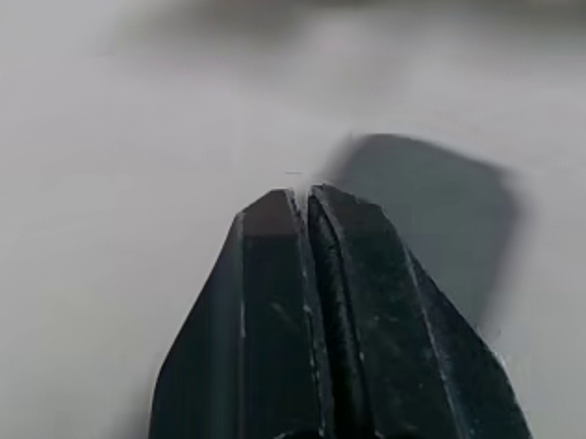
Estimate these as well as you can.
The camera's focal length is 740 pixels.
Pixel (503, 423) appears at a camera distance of 6 cm.
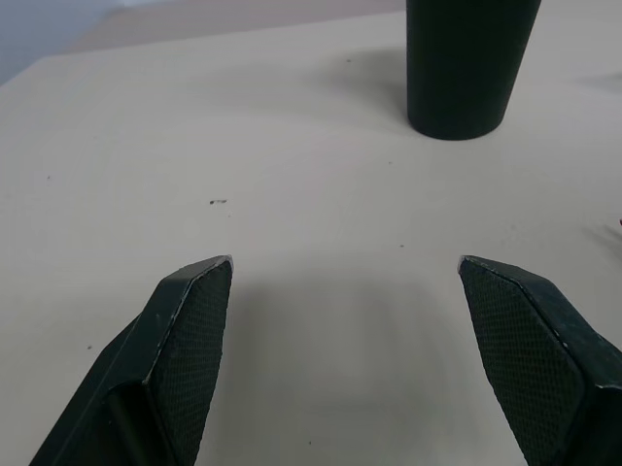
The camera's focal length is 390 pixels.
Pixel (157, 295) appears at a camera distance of 7 cm.
